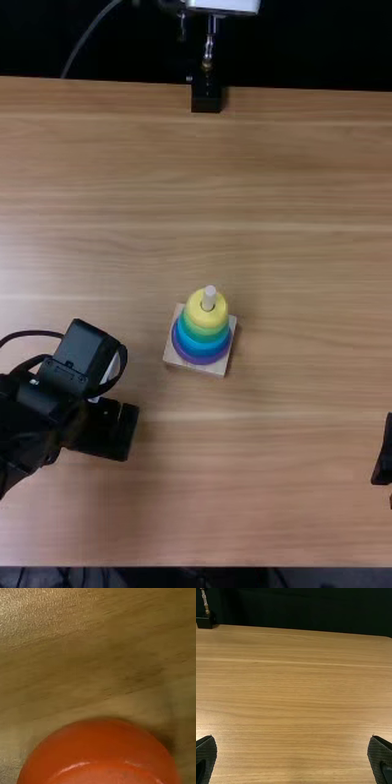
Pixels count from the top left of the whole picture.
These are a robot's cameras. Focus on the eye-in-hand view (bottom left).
The spot at pixel (25, 655) has a depth from the camera of 9.0 centimetres.
Seen from the camera, the spot at pixel (81, 758) lies at a depth of 8.4 centimetres.
The spot at pixel (161, 681) has a depth from the camera of 9.5 centimetres.
The picture puts the spot at pixel (94, 723) at a depth of 9.5 centimetres.
In camera coordinates, the spot at pixel (2, 745) has a depth of 10.0 centimetres.
The real-world distance between the spot at pixel (62, 592) and the spot at pixel (25, 655) is approximately 1.9 centimetres.
